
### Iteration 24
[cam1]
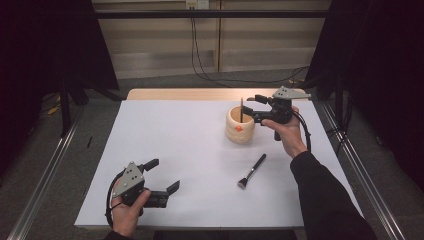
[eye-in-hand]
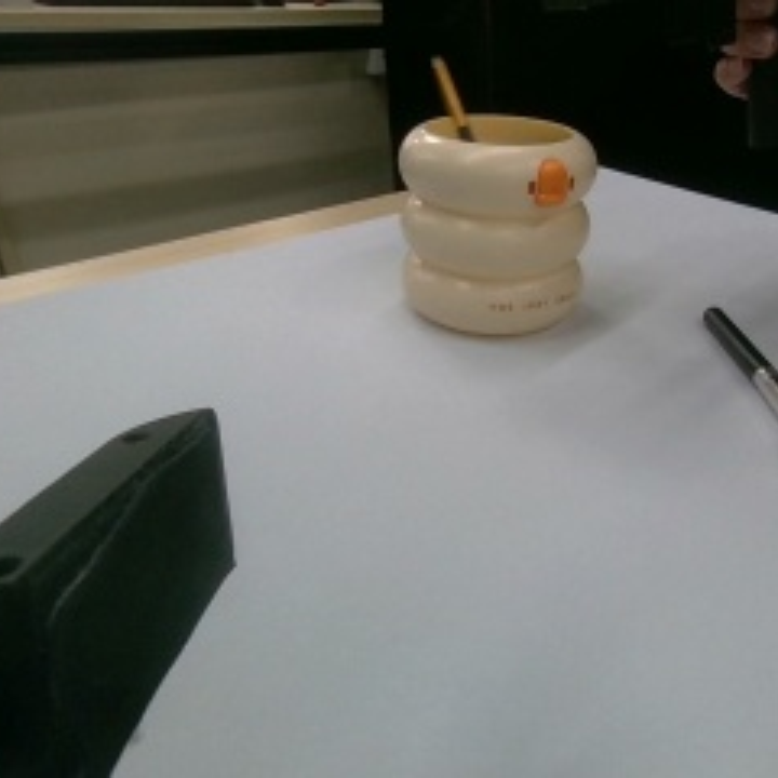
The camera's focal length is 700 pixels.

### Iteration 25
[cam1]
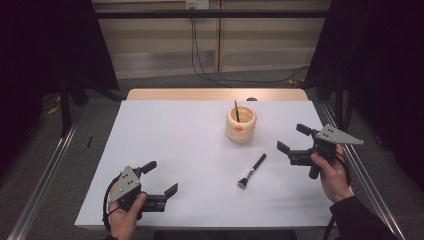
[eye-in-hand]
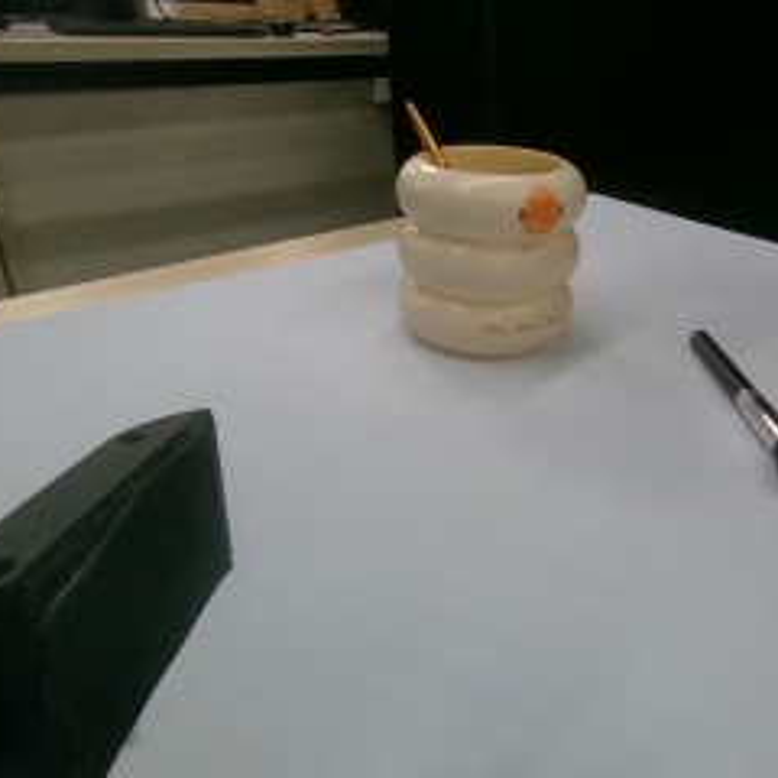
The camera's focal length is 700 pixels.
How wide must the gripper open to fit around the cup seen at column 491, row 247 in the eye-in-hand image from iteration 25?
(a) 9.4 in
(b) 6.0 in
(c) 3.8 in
c
